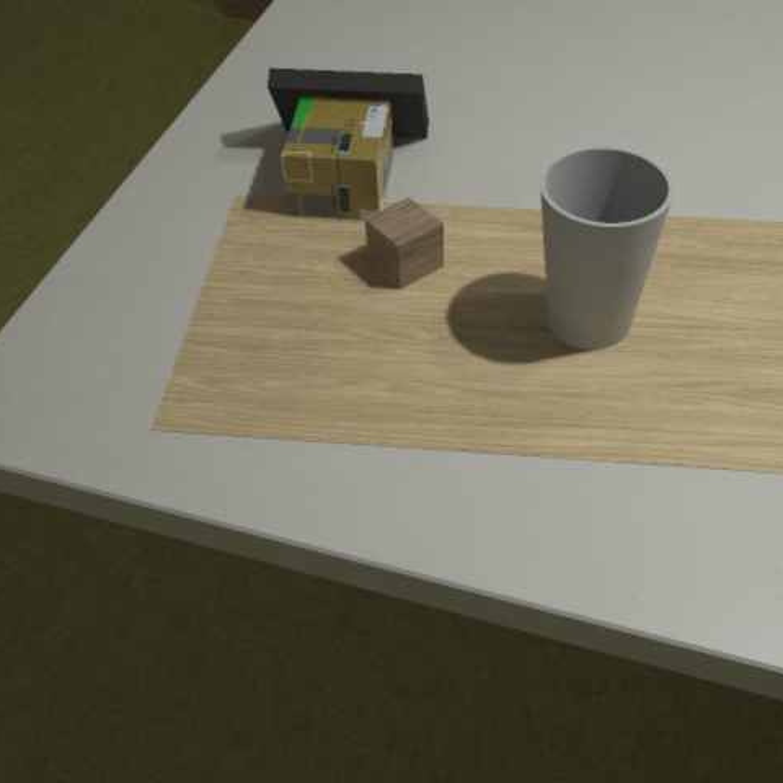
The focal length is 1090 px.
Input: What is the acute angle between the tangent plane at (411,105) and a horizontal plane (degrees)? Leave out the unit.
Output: 60
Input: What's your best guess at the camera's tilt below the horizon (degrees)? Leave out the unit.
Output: 47
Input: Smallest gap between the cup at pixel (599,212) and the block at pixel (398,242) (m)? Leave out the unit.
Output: 0.079
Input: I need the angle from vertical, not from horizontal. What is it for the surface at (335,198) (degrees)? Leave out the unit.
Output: 0
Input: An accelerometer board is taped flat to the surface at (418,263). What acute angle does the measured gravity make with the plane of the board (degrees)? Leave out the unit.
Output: 0
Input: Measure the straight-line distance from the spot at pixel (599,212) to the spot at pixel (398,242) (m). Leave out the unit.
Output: 0.131
